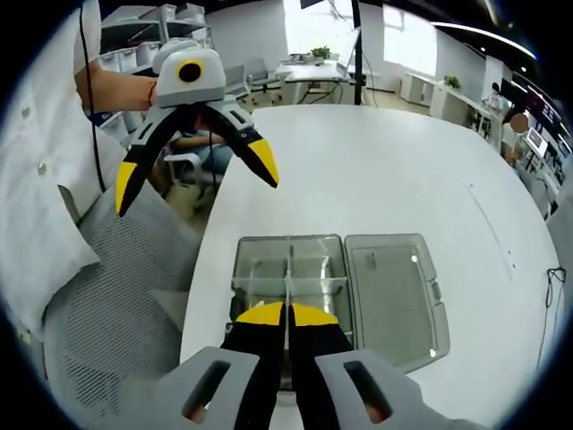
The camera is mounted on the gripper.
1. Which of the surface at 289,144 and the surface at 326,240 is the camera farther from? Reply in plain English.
It would be the surface at 289,144.
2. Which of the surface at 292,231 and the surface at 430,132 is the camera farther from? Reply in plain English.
It would be the surface at 430,132.
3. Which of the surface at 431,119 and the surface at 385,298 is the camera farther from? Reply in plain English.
It would be the surface at 431,119.
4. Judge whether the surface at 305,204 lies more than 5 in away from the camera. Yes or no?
yes
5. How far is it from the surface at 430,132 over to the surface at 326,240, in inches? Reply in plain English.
Somewhere around 24.9 in.
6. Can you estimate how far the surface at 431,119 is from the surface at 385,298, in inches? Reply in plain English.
Around 33.5 in, point to point.
